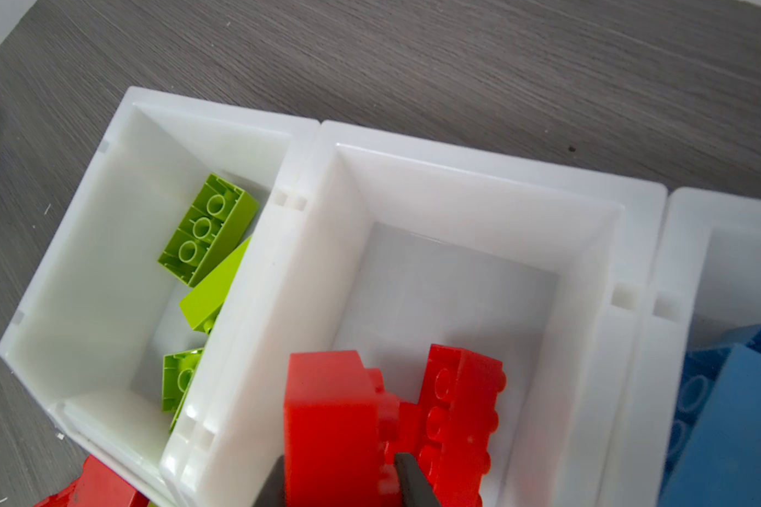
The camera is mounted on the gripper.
If this photo were printed on thin paper and viewed from the back against a light, which side would the red lego at (x=108, y=506) be on, left or right?
Answer: Right.
If this photo were flipped upside down, would the lime green brick at (x=214, y=223) appear above the red lego at (x=108, y=506)?
Answer: No.
If the gripper swept sideways toward the red lego at (x=108, y=506), which of its sides, left or right, would the gripper reach first, as seen from the camera?
Answer: Right.
Nudging the lime green brick at (x=214, y=223) sideways with fingers on its right side in the camera's view: away from the gripper or toward the gripper?
Answer: Away from the gripper.
